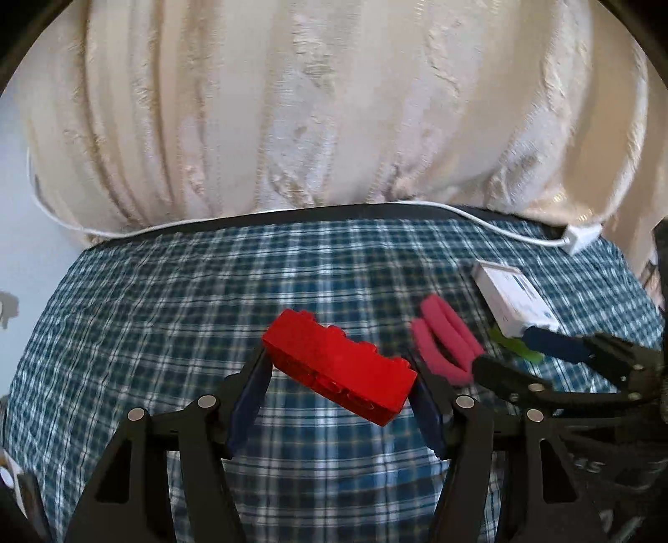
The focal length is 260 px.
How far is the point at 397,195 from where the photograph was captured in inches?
14.41

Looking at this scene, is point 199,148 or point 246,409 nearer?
point 246,409

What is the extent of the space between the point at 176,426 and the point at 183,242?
338mm

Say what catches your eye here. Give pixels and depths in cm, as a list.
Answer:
- checked cloth (208, 301): 24.7 cm
- red studded plastic brick (339, 368): 9.5 cm

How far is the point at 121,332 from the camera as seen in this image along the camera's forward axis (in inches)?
8.32

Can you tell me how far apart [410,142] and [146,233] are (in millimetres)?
444

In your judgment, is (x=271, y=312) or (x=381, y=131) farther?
(x=381, y=131)

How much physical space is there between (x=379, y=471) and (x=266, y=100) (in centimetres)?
37.3

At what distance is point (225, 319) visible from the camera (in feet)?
0.756

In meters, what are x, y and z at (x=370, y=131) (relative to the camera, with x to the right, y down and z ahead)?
(0.047, -0.197, 0.291)

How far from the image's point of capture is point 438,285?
10.07 inches

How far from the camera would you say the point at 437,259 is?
288mm

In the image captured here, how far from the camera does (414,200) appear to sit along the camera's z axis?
374 mm

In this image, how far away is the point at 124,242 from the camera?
34.0 centimetres

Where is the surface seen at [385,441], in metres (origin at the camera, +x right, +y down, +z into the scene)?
(0.034, 0.108, 0.149)

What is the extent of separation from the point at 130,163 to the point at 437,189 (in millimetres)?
464

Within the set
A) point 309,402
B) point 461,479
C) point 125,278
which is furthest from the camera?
point 125,278

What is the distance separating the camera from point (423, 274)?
268 millimetres
